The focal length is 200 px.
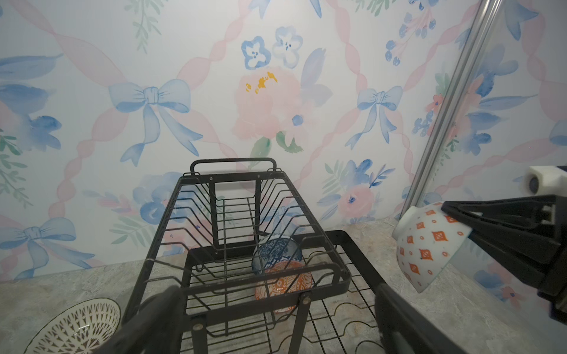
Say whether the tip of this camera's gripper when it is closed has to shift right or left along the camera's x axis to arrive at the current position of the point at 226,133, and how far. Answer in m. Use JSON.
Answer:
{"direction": "left", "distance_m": 0.124}

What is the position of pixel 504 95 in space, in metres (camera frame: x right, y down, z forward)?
(0.569, -0.206, 0.500)

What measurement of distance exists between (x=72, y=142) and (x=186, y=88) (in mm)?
239

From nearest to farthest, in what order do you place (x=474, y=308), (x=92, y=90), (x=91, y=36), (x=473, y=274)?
(x=91, y=36) → (x=92, y=90) → (x=474, y=308) → (x=473, y=274)

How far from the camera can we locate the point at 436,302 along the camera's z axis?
1.523ft

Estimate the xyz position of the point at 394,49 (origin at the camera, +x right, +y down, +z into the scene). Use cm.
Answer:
(29.3, -31.5, 50.4)

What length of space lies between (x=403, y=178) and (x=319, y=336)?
22.43 inches

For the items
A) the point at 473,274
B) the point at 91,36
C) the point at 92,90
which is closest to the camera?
the point at 91,36

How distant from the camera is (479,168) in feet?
1.828

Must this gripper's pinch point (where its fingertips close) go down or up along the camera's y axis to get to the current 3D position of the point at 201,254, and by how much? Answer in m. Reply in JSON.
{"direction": "down", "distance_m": 0.110}

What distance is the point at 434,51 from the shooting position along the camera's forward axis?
1.747ft

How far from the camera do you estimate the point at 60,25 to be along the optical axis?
1.061 ft

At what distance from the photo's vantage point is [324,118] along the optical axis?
529 mm

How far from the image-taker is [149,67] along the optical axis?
1.245ft

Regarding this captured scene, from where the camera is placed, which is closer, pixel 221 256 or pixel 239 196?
pixel 221 256

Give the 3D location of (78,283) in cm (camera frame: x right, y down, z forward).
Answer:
(-44.9, 21.2, 44.3)

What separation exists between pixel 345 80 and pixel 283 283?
1.534ft

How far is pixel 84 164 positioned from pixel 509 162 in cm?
98.9

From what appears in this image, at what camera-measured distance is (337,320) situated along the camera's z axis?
1.308 feet

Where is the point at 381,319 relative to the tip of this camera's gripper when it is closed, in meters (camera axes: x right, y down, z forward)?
(0.047, 0.007, -0.006)

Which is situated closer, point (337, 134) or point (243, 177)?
point (243, 177)

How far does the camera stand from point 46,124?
36.6 cm

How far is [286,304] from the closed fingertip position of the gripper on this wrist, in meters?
0.105

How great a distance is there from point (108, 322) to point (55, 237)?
0.818ft

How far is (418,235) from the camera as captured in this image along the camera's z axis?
21.9 cm

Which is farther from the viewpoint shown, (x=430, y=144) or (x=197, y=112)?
(x=430, y=144)

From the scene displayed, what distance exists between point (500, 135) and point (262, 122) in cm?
61.3
